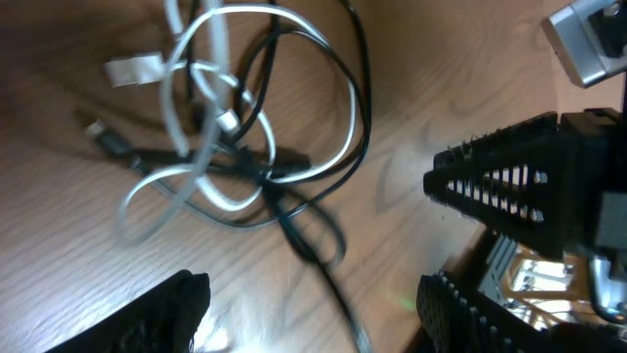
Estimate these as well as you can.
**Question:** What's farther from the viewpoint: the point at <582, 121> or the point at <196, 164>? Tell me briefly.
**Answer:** Looks like the point at <196, 164>.

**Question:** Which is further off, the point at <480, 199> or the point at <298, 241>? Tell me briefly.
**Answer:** The point at <298, 241>, by depth.

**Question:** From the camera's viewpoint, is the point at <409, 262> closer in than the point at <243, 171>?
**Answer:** No

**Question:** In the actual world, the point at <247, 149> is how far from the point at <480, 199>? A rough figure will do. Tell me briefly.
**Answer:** Looks like 147 millimeters.

